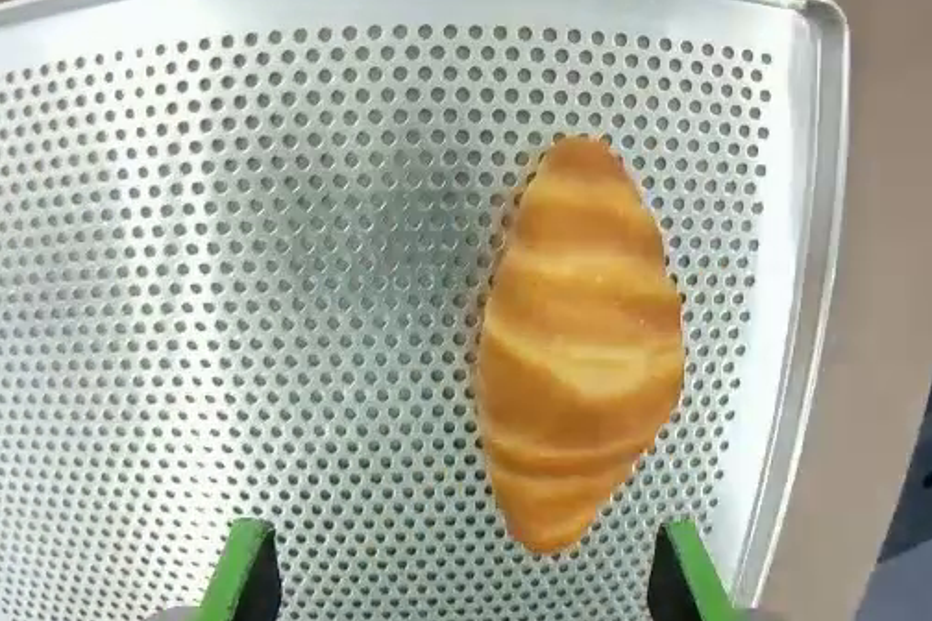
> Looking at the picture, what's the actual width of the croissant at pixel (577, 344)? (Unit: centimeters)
6.6cm
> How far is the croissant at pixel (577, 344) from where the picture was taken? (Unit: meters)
0.191m.
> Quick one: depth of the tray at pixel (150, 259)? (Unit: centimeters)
Roughly 21.8cm.
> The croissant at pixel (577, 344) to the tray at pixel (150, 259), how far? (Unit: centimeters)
The distance is about 14.9cm.
